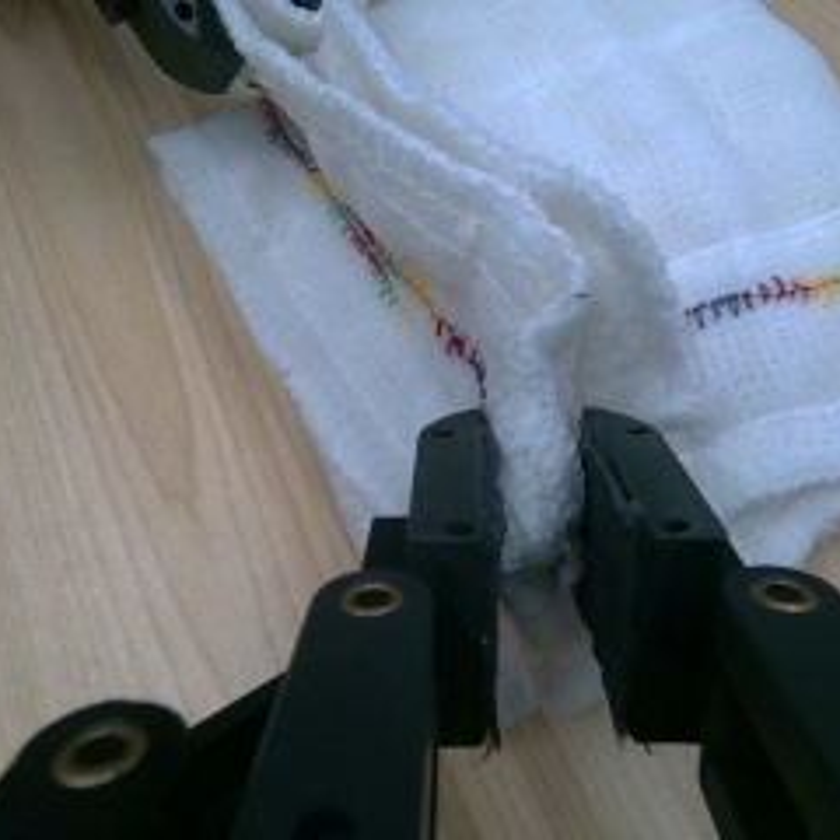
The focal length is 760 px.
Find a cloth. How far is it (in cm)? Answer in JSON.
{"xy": [799, 194], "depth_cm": 13.5}
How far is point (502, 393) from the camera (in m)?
0.094
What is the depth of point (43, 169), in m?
0.169
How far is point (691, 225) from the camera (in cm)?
13.1
